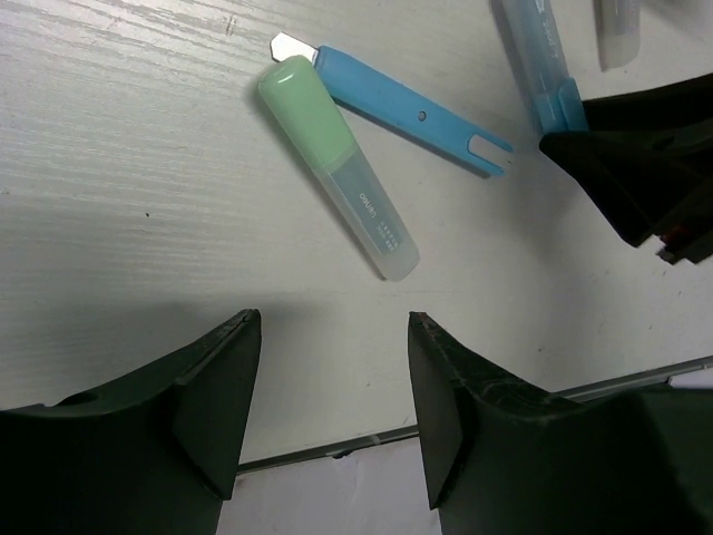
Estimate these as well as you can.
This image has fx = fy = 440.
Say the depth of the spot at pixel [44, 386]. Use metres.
0.168 m
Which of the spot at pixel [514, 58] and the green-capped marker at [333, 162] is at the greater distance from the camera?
the spot at pixel [514, 58]
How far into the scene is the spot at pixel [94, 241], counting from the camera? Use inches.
6.4 in
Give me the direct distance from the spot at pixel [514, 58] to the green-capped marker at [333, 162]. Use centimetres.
13.2 cm
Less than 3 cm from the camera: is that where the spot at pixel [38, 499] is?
no
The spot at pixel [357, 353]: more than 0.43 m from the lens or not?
no
